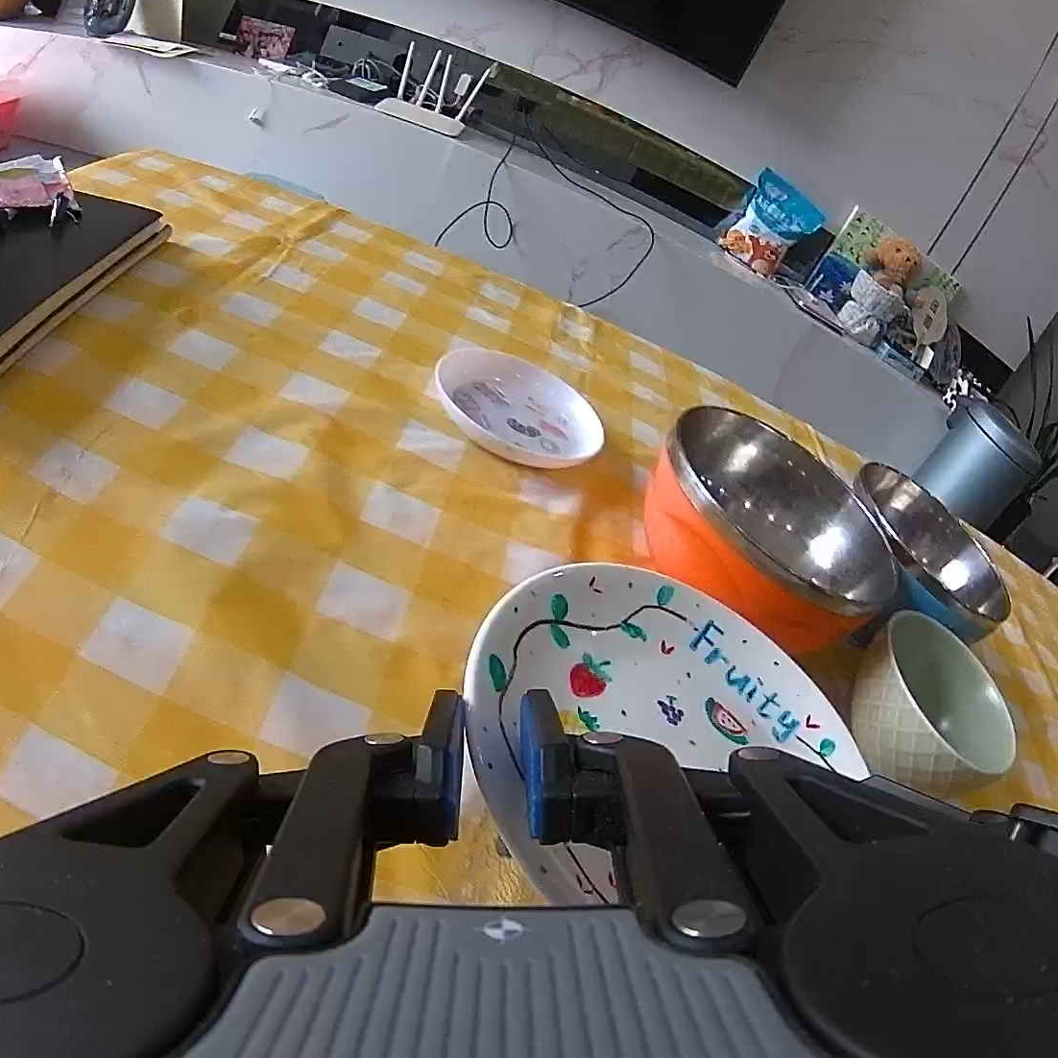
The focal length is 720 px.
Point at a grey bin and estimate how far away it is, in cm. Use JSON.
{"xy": [978, 465], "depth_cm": 141.1}
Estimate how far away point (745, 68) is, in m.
1.268
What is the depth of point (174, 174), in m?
0.464
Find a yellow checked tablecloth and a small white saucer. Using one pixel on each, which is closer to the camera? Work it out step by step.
Yellow checked tablecloth: pixel (114, 570), depth ≈ 21.4 cm
Small white saucer: pixel (519, 407), depth ≈ 39.1 cm
Compare the depths: 21.4 < 39.1
Answer: yellow checked tablecloth
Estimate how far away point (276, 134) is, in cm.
133.4
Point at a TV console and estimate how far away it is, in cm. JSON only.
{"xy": [594, 215], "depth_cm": 140.1}
